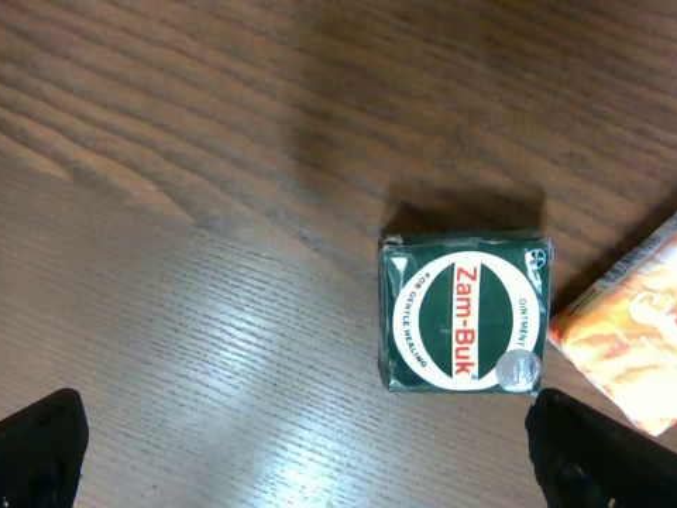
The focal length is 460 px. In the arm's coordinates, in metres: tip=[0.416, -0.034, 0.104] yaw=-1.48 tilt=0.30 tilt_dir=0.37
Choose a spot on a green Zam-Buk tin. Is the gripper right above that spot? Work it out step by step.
Green Zam-Buk tin: pixel (463, 282)
Where the gripper would land: (322, 289)
Error right in the picture ~ 0.054 m
Error up in the picture ~ 0.011 m
Picture right, in the arm's axes = (cos(yaw), sin(yaw)) = (cos(-1.48), sin(-1.48)) = (0.091, -0.996)
Picture up, in the arm's axes = (-sin(yaw), cos(yaw)) = (0.996, 0.091)
Move = error right * picture right + error up * picture up = 0.054 * (0.091, -0.996) + 0.011 * (0.996, 0.091) = (0.016, -0.053) m
Goal = tip + move = (0.416, -0.034) + (0.016, -0.053) = (0.432, -0.087) m
Distance to move = sqrt(0.016**2 + (-0.053)**2) = 0.055 m
Lined up (within 0.02 m)? 0.055 >= 0.02, so no
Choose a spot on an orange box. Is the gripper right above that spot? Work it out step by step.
Orange box: pixel (652, 332)
Where the gripper would land: (322, 289)
Error right in the picture ~ 0.123 m
Error up in the picture ~ -0.005 m
Picture right, in the arm's axes = (cos(yaw), sin(yaw)) = (cos(-1.48), sin(-1.48)) = (0.091, -0.996)
Picture up, in the arm's axes = (-sin(yaw), cos(yaw)) = (0.996, 0.091)
Move = error right * picture right + error up * picture up = 0.123 * (0.091, -0.996) + (-0.005) * (0.996, 0.091) = (0.006, -0.123) m
Goal = tip + move = (0.416, -0.034) + (0.006, -0.123) = (0.422, -0.157) m
Distance to move = sqrt(0.006**2 + (-0.123)**2) = 0.123 m
Lined up (within 0.02 m)? 0.123 >= 0.02, so no
